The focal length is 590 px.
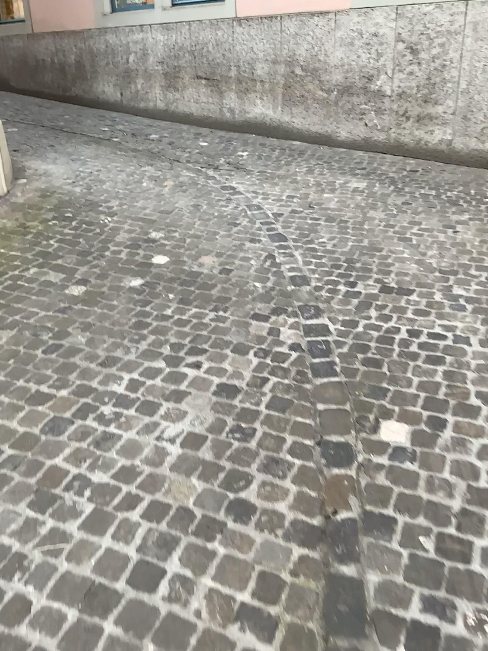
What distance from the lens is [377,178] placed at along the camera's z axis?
193 inches

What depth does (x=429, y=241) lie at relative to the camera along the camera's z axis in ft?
11.9

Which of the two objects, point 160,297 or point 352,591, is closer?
point 352,591

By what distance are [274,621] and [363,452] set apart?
0.69 metres

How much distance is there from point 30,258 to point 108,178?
61.9 inches

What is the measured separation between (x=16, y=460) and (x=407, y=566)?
1298mm

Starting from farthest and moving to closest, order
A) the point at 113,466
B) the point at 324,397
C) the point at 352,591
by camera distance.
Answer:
the point at 324,397, the point at 113,466, the point at 352,591

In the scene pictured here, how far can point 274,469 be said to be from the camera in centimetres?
196

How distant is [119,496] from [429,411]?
3.74 ft

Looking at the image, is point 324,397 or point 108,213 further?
point 108,213

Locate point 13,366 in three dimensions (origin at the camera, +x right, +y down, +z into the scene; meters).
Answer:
(-0.98, 0.17, 2.53)

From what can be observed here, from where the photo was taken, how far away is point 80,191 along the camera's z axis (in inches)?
179

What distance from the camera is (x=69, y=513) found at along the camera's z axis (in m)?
1.81

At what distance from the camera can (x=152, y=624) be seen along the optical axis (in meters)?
1.49

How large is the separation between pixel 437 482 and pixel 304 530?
46cm

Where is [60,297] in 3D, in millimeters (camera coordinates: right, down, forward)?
(-955, -148, 3087)

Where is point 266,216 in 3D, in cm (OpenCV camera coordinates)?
(16, -76, 411)

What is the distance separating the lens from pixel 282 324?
280cm

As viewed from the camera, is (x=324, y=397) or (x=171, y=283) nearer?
(x=324, y=397)

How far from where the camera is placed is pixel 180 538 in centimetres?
172

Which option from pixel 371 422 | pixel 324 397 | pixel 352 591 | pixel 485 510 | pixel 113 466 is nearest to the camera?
pixel 352 591

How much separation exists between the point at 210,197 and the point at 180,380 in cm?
239

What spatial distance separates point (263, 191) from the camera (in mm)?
4608
